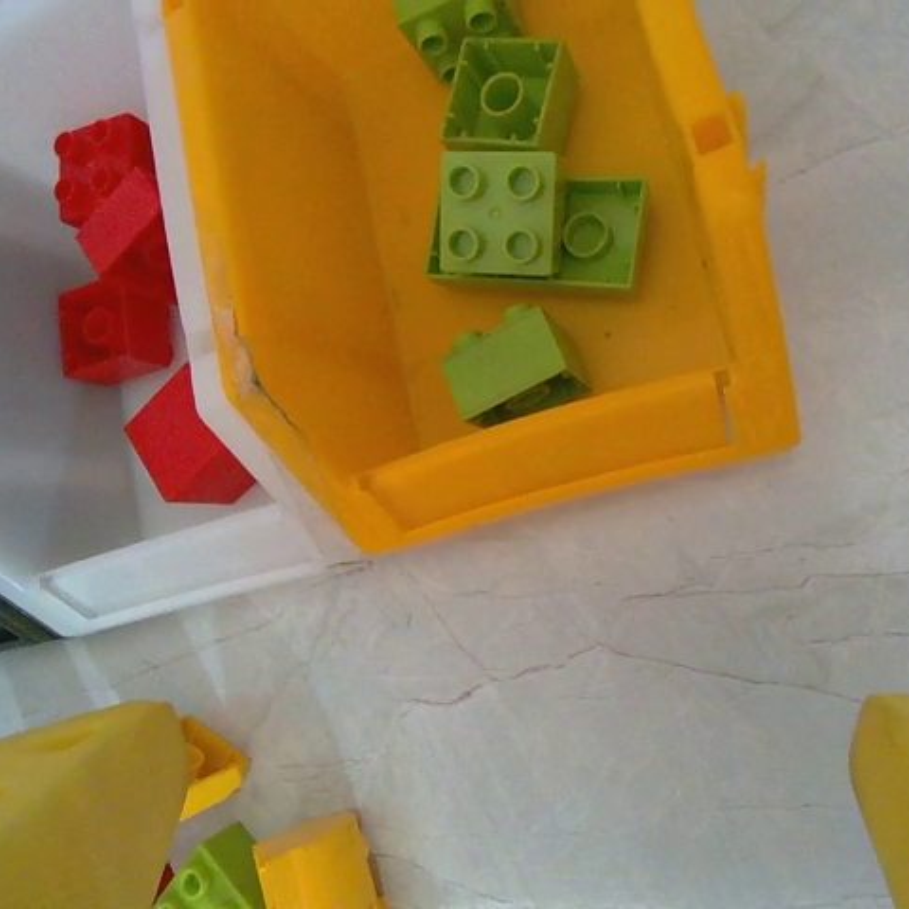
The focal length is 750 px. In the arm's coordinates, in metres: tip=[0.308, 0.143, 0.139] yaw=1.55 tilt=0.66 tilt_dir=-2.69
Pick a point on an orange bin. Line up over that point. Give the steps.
Orange bin: pixel (550, 464)
Where the gripper would land: (664, 630)
Gap right in the image ~ -0.021 m
Gap up in the image ~ 0.045 m
Image right, in the arm's axes = (cos(yaw), sin(yaw)) = (cos(1.55), sin(1.55)) = (0.021, 1.000)
Image up, in the arm's axes = (-sin(yaw), cos(yaw)) = (-1.000, 0.021)
Move = gap right * image right + gap up * image up = -0.021 * (0.021, 1.000) + 0.045 * (-1.000, 0.021) = (-0.045, -0.020) m
Target = tip + move = (0.308, 0.143) + (-0.045, -0.020) = (0.263, 0.123) m
Distance to move = sqrt((-0.045)**2 + (-0.020)**2) = 0.049 m
Already lined up (within 0.02 m)? 0.049 >= 0.02, so no
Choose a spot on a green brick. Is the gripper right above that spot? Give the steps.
Green brick: pixel (220, 875)
Where the gripper would land: (664, 630)
Gap right in the image ~ -0.140 m
Gap up in the image ~ -0.080 m
Image right, in the arm's axes = (cos(yaw), sin(yaw)) = (cos(1.55), sin(1.55)) = (0.021, 1.000)
Image up, in the arm's axes = (-sin(yaw), cos(yaw)) = (-1.000, 0.021)
Move = gap right * image right + gap up * image up = -0.140 * (0.021, 1.000) + (-0.080) * (-1.000, 0.021) = (0.077, -0.142) m
Target = tip + move = (0.308, 0.143) + (0.077, -0.142) = (0.385, 0.001) m
Distance to move = sqrt(0.077**2 + (-0.142)**2) = 0.162 m
Lined up (within 0.02 m)? 0.162 >= 0.02, so no
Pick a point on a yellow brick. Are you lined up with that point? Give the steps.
Yellow brick: pixel (313, 862)
Where the gripper would land: (664, 630)
Gap right in the image ~ -0.099 m
Gap up in the image ~ -0.066 m
Image right, in the arm's axes = (cos(yaw), sin(yaw)) = (cos(1.55), sin(1.55)) = (0.021, 1.000)
Image up, in the arm's axes = (-sin(yaw), cos(yaw)) = (-1.000, 0.021)
Move = gap right * image right + gap up * image up = -0.099 * (0.021, 1.000) + (-0.066) * (-1.000, 0.021) = (0.064, -0.100) m
Target = tip + move = (0.308, 0.143) + (0.064, -0.100) = (0.372, 0.043) m
Distance to move = sqrt(0.064**2 + (-0.100)**2) = 0.119 m
Lined up (within 0.02 m)? 0.119 >= 0.02, so no
